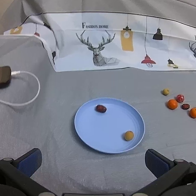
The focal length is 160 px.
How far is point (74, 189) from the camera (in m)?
0.330
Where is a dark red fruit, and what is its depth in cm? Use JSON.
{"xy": [100, 108], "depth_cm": 48.8}
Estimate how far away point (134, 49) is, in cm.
73.7
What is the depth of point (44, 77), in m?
0.522
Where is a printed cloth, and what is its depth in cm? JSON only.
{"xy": [131, 50], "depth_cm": 73.6}
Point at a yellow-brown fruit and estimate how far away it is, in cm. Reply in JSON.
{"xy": [128, 135], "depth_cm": 42.5}
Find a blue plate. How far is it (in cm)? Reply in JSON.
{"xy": [99, 140], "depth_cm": 42.5}
